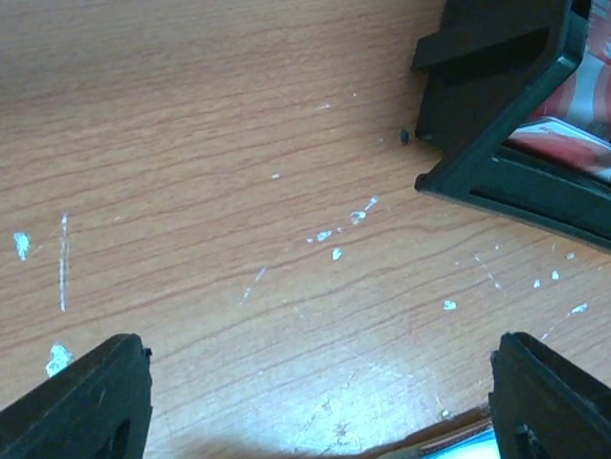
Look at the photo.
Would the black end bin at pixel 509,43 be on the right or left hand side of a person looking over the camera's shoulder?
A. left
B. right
B
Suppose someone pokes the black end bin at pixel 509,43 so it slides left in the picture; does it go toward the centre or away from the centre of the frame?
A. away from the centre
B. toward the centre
B
